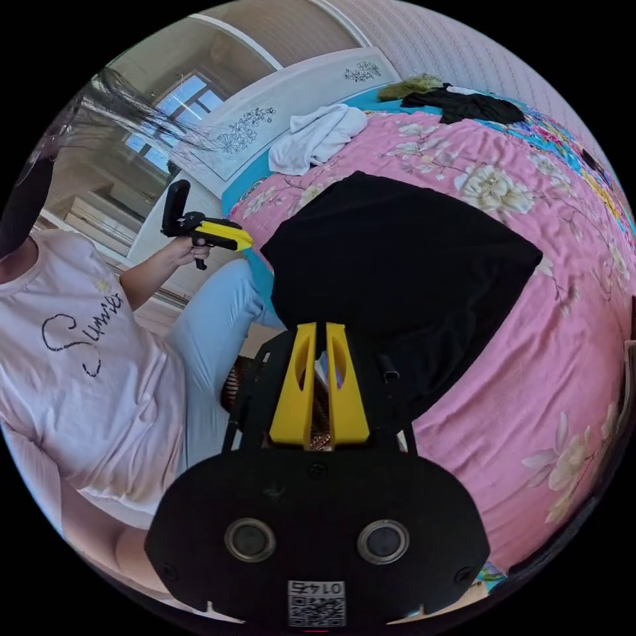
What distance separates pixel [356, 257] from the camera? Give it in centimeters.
25.5 centimeters

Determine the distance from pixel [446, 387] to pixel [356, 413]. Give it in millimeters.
155 millimeters

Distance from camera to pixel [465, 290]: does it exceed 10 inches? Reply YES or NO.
NO

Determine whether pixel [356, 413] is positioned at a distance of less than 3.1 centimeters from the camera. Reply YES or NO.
NO

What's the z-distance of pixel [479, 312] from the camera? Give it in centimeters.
15.7 centimeters

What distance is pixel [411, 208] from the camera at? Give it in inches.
8.7 inches

